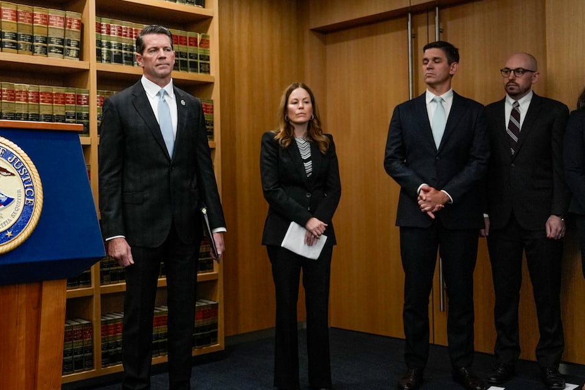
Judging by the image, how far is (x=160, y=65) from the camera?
9.68 feet

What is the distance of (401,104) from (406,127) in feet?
0.43

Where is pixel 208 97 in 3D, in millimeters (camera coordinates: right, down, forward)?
(-552, -642, 4454)

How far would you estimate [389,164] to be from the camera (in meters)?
3.77

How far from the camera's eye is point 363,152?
17.3 feet

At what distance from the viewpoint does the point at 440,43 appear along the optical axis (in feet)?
12.3

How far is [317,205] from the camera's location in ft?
11.5

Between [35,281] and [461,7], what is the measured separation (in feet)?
13.2

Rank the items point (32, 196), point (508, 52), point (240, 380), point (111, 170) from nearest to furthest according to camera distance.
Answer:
point (32, 196)
point (111, 170)
point (240, 380)
point (508, 52)

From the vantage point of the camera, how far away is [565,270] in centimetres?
410

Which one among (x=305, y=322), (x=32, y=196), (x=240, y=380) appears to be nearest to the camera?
(x=32, y=196)

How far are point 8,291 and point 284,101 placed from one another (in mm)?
2310

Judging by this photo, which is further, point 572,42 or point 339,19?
point 339,19

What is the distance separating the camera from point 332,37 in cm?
553

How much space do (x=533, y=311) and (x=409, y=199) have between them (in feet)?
4.06

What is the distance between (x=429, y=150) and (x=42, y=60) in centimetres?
213

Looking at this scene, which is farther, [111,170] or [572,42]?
[572,42]

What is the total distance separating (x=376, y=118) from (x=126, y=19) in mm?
1979

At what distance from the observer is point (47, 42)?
3691 mm

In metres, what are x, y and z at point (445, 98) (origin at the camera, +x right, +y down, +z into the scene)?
(0.81, -0.52, 3.76)

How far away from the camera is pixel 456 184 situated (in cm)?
360

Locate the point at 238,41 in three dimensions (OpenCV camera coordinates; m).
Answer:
(-0.40, -1.11, 4.94)

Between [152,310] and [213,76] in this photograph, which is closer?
[152,310]
